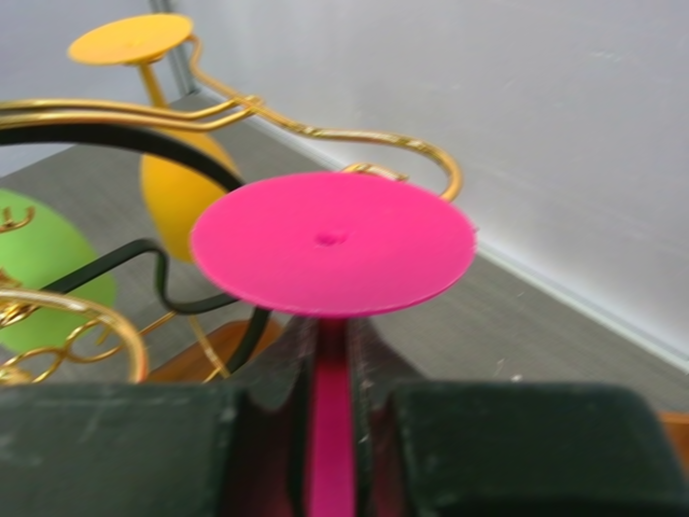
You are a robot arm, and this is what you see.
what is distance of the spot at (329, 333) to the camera Its depth is about 12.0 centimeters.
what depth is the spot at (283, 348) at 10.0 centimeters from the camera.
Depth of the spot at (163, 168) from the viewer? 30.4 centimeters.
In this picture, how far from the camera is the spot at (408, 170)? 51.7 centimeters or so.
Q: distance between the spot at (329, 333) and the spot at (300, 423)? About 4.7 centimeters apart.
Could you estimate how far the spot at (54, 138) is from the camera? About 15.9 centimeters from the camera.
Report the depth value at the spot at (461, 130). 43.1 centimeters, roughly.
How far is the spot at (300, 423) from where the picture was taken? About 7.4 centimeters from the camera.
